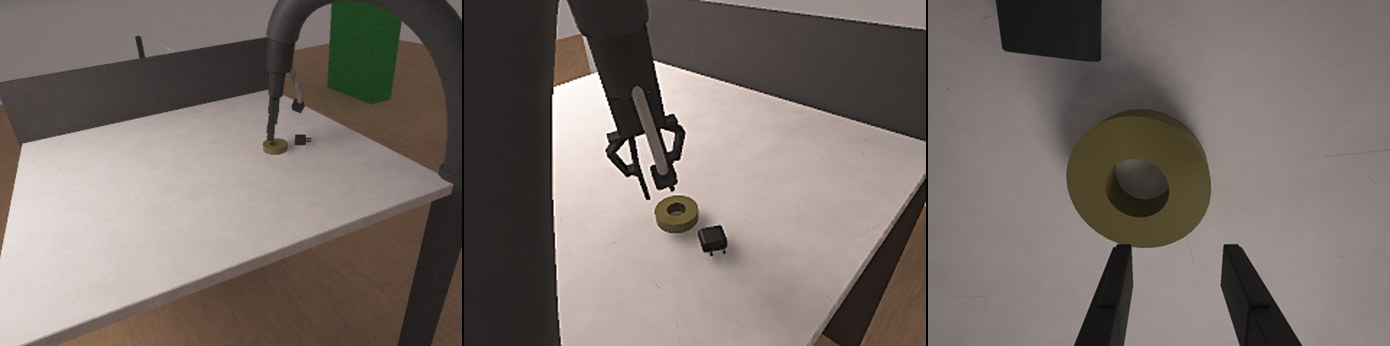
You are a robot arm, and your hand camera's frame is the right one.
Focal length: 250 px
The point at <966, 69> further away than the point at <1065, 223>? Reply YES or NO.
NO.

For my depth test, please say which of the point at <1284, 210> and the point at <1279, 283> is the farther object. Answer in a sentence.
I'd go with the point at <1279, 283>.

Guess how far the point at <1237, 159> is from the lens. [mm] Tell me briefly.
Approximately 129 mm.

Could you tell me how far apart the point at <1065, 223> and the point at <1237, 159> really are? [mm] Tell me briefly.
~112 mm

